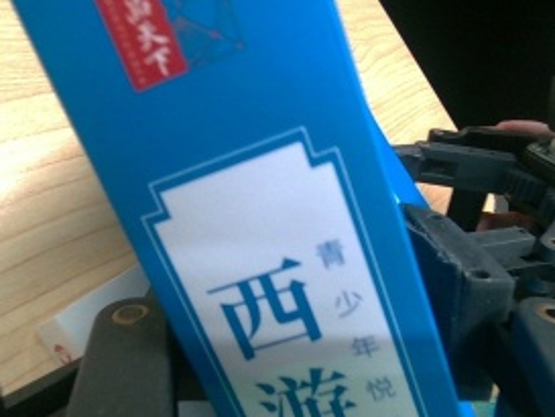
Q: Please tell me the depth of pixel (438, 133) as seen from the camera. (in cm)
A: 24.6 cm
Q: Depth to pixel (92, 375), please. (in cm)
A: 5.9 cm
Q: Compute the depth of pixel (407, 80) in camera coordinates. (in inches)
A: 16.8 in
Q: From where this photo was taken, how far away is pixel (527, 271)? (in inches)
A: 6.3 in
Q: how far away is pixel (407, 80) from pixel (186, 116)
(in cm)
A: 41.4 cm
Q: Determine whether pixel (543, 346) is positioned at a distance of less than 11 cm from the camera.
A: Yes
